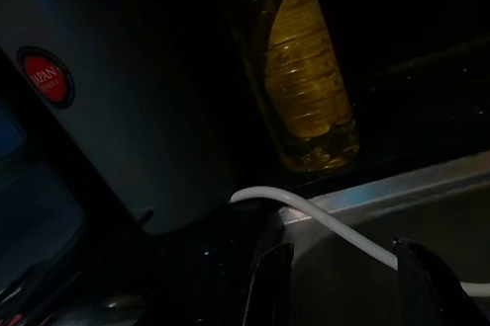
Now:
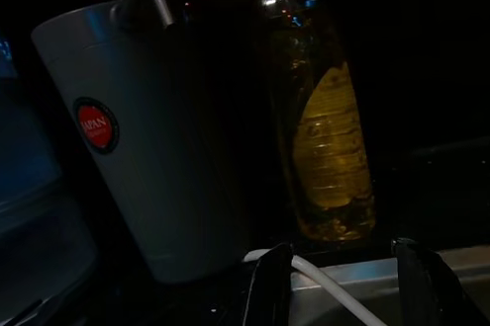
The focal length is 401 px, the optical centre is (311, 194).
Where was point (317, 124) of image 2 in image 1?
[285, 49]
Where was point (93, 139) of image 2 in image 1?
[47, 93]
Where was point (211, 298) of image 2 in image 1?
[203, 243]
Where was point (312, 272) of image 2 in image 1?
[301, 204]
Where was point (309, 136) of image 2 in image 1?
[279, 64]
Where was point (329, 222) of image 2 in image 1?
[311, 152]
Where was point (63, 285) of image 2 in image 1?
[53, 249]
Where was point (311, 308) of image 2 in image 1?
[305, 239]
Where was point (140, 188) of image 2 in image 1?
[109, 140]
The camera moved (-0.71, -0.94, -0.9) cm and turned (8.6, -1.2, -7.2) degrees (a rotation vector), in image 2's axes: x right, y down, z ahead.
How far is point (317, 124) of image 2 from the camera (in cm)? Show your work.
In image 1: (285, 49)
Lens distortion: small
With the camera's turn undone = (285, 49) rotated by (-8.6, 1.2, 7.2) degrees = (308, 112)
Disparity in y = 112 - 124 = -12 px
Pixels from centre = 112 - 194 = -82 px
Depth = (focal length · move down - pixels from centre · move ahead) / disparity = (401 · (-0.94) - (-82) · (-0.9)) / (-12) = (-376.94 - 73.8) / (-12) = -450.74 / (-12) = 37.6 cm
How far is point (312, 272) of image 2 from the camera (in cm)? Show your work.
In image 1: (301, 204)
Lens distortion: small
With the camera's turn undone = (301, 204) rotated by (-8.6, 1.2, 7.2) degrees = (304, 264)
Disparity in x = 304 - 312 = -8 px, too small to triangulate
Depth ≈ 34.8 cm
